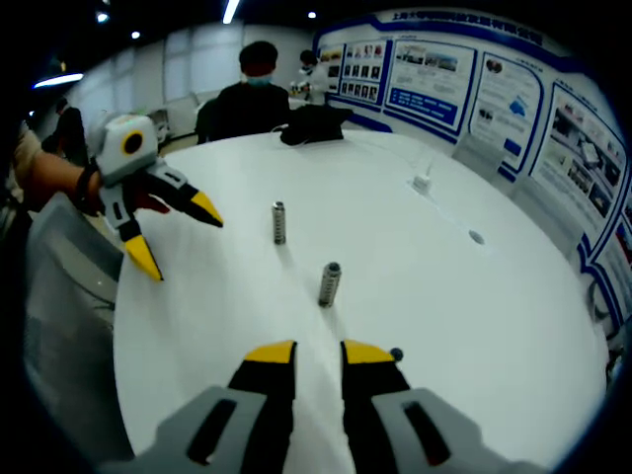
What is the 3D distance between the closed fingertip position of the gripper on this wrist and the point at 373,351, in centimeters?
4.6

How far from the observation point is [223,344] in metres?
0.161

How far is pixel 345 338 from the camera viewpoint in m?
0.181

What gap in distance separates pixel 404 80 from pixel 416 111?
0.459 meters

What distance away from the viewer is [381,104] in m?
2.284

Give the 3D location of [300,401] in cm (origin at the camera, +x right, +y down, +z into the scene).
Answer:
(-1.5, 12.8, 13.4)

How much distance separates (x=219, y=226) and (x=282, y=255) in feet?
0.275

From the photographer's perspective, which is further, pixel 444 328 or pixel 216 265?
pixel 216 265

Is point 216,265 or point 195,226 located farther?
point 195,226

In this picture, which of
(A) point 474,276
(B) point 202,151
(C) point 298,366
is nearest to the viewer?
(C) point 298,366

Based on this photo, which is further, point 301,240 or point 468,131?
point 468,131

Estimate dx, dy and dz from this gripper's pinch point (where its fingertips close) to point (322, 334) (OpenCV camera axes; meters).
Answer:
(-0.001, 0.023, 0.056)

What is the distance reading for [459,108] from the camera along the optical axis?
4.547ft

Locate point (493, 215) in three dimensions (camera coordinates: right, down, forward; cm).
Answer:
(48.1, -7.8, 42.3)

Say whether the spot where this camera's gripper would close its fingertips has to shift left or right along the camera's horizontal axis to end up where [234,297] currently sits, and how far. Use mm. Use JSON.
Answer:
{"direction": "left", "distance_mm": 92}

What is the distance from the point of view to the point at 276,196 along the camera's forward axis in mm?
347

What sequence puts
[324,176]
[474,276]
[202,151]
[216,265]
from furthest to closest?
[202,151]
[324,176]
[474,276]
[216,265]

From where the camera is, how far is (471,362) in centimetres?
15.6

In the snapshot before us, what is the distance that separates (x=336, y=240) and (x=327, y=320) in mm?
118

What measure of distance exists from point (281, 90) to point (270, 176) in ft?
3.053

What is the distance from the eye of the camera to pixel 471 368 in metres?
0.151

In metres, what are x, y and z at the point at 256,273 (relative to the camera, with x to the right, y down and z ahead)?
(-0.071, 0.033, 0.225)

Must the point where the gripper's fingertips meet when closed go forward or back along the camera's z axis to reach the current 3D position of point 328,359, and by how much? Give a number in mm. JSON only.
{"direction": "forward", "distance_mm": 38}

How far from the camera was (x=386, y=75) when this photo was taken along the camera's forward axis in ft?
6.474

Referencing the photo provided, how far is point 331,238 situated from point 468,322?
0.709 feet

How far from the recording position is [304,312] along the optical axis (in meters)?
0.197

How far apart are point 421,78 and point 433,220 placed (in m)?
2.413
